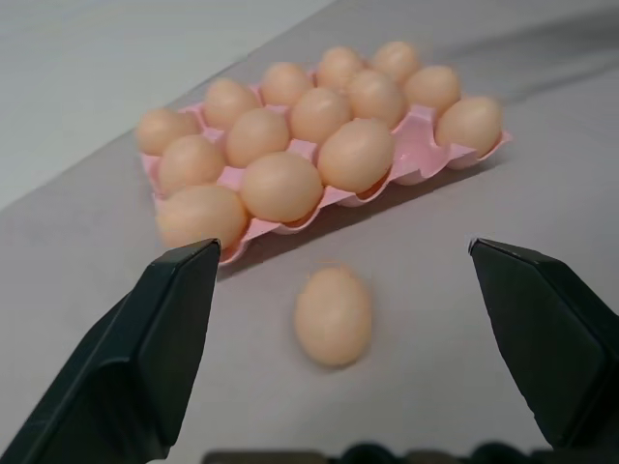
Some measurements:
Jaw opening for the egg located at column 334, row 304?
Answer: 3.5 cm, roughly.
